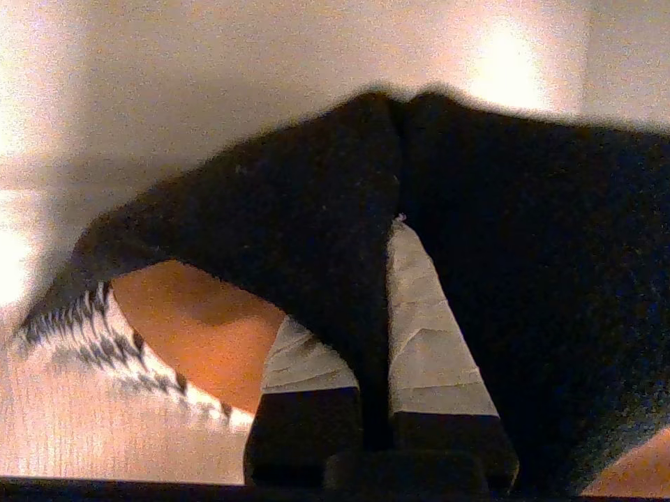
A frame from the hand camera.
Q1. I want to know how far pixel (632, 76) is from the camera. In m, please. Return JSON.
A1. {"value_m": 0.537}

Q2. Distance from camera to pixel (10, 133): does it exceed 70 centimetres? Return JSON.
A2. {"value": false}

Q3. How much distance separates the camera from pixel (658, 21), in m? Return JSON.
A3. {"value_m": 0.508}

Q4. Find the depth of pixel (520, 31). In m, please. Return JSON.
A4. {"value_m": 0.577}

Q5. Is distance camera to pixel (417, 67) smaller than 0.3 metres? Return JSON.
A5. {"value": false}

